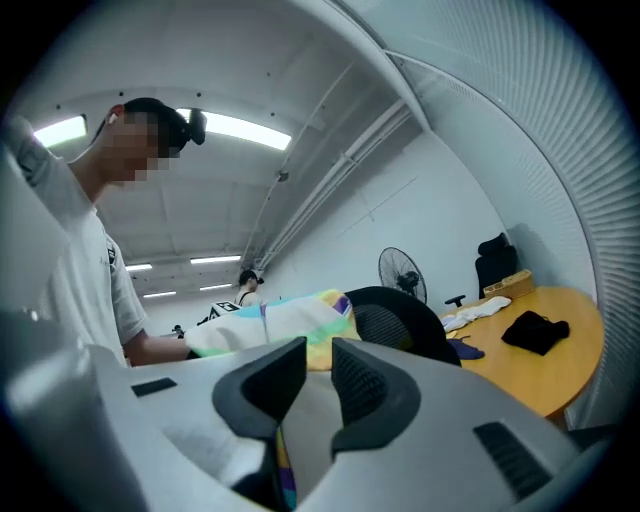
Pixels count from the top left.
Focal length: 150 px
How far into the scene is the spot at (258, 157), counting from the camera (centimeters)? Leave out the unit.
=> 223.2
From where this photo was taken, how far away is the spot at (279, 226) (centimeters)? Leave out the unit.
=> 375.5
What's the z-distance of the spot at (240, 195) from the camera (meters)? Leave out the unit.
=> 2.821
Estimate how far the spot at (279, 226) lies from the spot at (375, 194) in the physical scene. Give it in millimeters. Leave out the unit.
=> 2530
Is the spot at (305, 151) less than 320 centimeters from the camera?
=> Yes.
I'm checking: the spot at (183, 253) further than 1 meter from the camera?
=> Yes.
